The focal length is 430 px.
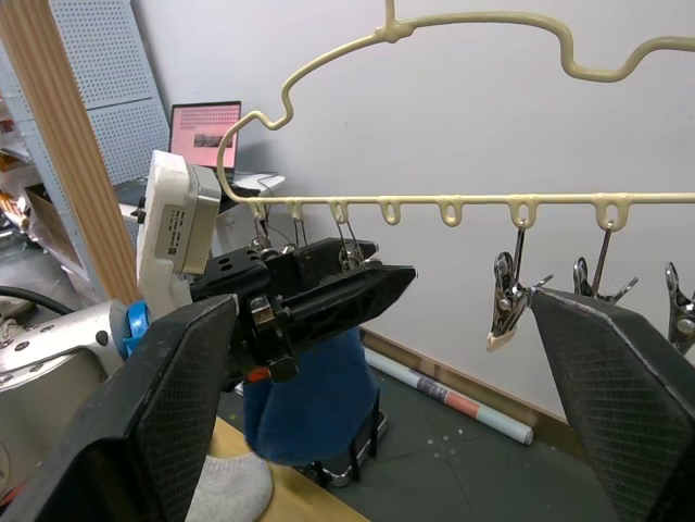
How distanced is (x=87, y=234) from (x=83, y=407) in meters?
0.493

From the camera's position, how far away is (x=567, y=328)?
8.9 cm

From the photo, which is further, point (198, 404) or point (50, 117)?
point (50, 117)

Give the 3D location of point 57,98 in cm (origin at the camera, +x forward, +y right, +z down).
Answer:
(43.6, -30.3, -16.5)

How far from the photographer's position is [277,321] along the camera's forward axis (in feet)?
0.597

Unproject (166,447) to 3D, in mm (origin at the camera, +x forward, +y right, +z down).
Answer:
(65, -28, 29)

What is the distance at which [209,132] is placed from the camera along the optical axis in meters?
1.295

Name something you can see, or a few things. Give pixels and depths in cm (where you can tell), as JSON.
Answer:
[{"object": "pegboard wall", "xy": [103, 64]}, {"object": "laptop", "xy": [207, 127], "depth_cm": 129.7}]

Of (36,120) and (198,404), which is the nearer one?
(198,404)

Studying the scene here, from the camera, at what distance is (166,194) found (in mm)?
153

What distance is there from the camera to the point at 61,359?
0.588ft

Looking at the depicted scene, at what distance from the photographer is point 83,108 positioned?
45.3 cm

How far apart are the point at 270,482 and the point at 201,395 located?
0.384 meters

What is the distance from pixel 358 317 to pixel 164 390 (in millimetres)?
141

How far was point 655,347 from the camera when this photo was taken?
0.068 metres

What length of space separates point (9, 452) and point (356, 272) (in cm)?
15.9

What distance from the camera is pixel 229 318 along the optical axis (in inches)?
3.98

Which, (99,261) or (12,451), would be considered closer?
(12,451)
